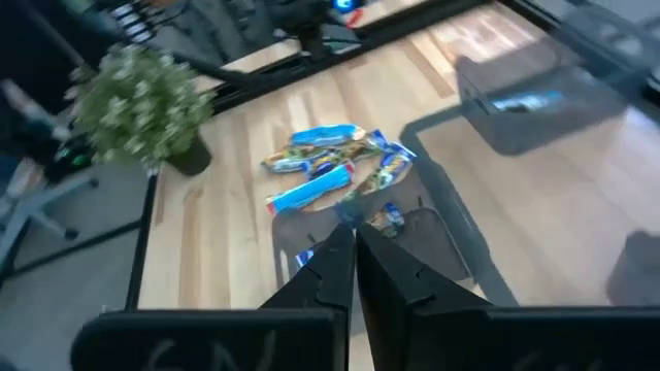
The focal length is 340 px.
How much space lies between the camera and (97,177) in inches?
85.34

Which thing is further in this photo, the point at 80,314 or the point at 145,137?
the point at 80,314

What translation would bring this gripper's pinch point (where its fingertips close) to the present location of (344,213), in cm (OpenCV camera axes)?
(1.2, 2.2, 32.5)

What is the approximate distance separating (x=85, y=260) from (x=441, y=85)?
6.454 feet

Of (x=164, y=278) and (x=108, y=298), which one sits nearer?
(x=164, y=278)

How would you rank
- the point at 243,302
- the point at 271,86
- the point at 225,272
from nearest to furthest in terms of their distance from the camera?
the point at 243,302, the point at 225,272, the point at 271,86

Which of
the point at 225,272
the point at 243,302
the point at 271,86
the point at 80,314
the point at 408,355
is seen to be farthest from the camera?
the point at 80,314

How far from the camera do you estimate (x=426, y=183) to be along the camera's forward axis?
1.441ft

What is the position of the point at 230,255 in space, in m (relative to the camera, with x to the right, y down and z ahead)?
(-0.135, 0.101, 0.466)

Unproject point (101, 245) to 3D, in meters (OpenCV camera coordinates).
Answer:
(-1.202, 0.338, 1.771)

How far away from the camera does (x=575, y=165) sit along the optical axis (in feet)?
1.30

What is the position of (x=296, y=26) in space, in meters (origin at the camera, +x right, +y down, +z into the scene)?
(-0.057, -0.283, 0.606)

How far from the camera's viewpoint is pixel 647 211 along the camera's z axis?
343 millimetres

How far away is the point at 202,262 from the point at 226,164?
18.5 centimetres

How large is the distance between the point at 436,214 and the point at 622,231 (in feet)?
0.60

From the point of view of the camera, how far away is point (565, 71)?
1.580 ft

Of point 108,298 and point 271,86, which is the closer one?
point 271,86

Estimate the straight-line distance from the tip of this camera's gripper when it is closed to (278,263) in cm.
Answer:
26.1

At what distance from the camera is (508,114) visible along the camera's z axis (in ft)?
1.25

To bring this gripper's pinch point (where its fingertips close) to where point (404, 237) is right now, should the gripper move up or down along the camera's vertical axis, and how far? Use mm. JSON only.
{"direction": "down", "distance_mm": 47}

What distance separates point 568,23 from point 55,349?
2.04m

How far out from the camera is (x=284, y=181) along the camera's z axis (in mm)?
519

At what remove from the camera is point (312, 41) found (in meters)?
0.64

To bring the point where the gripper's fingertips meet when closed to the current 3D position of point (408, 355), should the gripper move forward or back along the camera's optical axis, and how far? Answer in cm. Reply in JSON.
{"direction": "back", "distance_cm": 4.8}

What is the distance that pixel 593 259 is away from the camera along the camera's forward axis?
0.33 m

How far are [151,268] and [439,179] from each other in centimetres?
43.1

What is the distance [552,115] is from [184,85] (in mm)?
482
